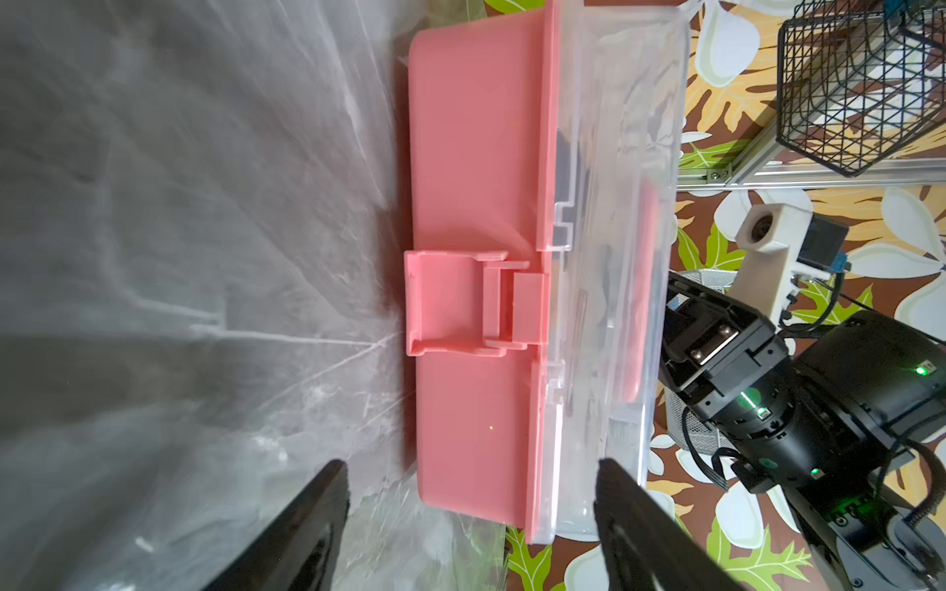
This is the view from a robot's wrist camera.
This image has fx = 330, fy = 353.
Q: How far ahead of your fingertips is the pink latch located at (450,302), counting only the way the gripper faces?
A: around 0.081 meters
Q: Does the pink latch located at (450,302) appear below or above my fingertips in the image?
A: above
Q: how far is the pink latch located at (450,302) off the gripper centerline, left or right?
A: left 0.008 meters
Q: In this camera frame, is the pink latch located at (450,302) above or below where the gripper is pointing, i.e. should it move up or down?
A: up
